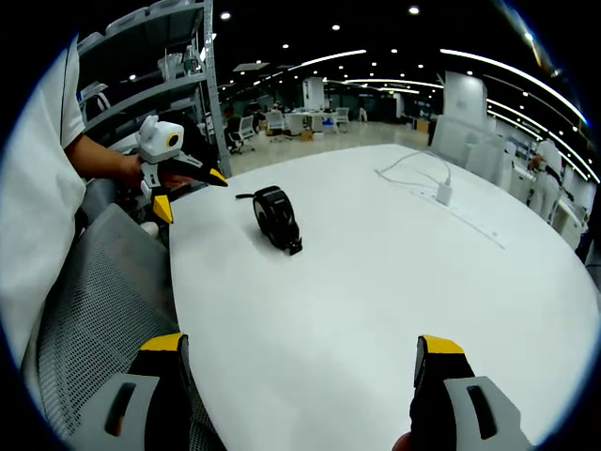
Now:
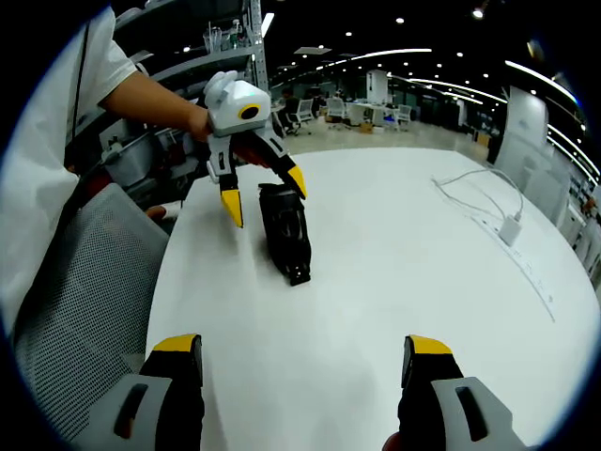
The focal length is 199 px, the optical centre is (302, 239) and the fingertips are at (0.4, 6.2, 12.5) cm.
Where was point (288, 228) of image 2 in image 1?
[285, 214]
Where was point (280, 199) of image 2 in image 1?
[264, 198]
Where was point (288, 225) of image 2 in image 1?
[284, 211]
